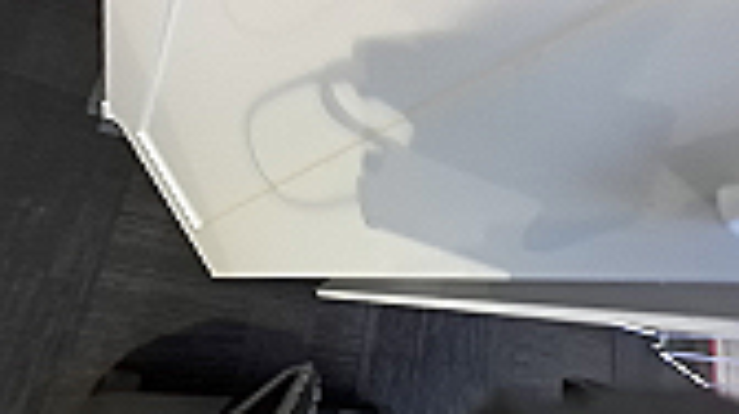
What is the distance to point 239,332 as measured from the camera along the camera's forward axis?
0.888m

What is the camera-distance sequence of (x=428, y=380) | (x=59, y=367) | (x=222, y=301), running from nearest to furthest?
(x=59, y=367)
(x=222, y=301)
(x=428, y=380)

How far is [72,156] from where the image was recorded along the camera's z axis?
29.95 inches

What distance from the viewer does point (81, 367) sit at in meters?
0.725

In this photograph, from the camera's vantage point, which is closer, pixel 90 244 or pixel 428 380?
pixel 90 244

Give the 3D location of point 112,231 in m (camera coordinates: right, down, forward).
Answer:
(-0.502, 0.026, 0.782)

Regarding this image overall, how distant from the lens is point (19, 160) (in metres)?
0.715

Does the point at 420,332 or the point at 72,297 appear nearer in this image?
the point at 72,297

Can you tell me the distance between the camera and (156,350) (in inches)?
31.29

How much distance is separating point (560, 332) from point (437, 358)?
0.660 metres

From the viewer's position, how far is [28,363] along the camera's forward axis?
68.6cm

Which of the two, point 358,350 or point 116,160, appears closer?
point 116,160

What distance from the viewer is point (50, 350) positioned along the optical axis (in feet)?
2.312

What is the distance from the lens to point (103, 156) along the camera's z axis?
2.594 feet

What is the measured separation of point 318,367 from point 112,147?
67.9 cm

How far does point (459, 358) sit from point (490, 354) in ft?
0.478

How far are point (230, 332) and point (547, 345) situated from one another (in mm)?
1197

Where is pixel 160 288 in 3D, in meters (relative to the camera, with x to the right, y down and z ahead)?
(-0.422, 0.146, 0.814)

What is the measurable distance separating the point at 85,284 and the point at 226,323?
281 mm

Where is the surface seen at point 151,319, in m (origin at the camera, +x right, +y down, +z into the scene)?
(-0.431, 0.206, 0.797)

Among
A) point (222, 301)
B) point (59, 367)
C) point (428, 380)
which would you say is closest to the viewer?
point (59, 367)

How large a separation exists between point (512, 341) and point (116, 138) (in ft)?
4.360

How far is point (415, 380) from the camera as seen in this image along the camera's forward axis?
1140 millimetres
